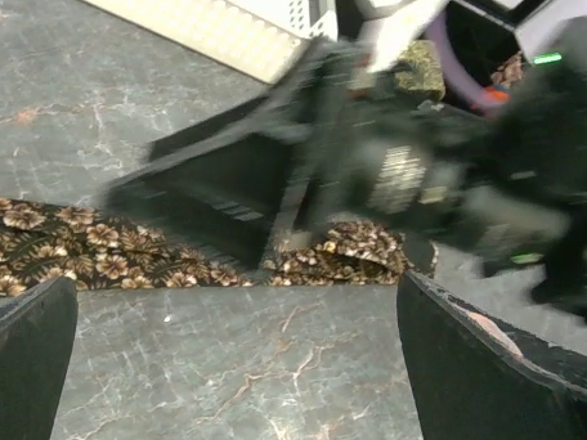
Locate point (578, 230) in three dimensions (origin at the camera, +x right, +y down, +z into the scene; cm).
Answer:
(13.2, 0.5, 27.2)

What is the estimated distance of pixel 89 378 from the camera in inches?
14.61

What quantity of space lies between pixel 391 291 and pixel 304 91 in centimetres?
40.6

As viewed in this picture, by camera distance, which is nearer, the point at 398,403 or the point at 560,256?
the point at 560,256

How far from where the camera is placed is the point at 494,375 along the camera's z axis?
9.5 centimetres

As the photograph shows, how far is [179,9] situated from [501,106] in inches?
14.76

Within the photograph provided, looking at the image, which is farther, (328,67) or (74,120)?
(74,120)

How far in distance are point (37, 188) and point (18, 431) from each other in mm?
344

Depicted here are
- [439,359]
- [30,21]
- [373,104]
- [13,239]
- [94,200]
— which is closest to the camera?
[439,359]

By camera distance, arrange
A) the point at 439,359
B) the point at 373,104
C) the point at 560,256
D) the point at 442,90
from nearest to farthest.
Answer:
1. the point at 439,359
2. the point at 373,104
3. the point at 560,256
4. the point at 442,90

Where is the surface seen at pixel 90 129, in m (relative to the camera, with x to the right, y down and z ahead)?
(-0.174, -0.078, 0.462)

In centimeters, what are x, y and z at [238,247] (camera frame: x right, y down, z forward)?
(-2.4, 1.2, 23.7)

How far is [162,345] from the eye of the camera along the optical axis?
1.359ft

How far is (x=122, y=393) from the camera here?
38.1 cm

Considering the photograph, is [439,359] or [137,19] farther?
[137,19]

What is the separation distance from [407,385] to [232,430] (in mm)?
201

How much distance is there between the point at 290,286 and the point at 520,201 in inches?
11.03

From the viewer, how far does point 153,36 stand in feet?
1.818

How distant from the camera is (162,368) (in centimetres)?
40.7

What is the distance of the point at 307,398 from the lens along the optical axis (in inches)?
18.54

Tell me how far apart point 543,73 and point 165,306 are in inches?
12.27

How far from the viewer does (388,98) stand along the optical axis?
0.827 feet

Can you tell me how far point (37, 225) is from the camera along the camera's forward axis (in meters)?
0.385
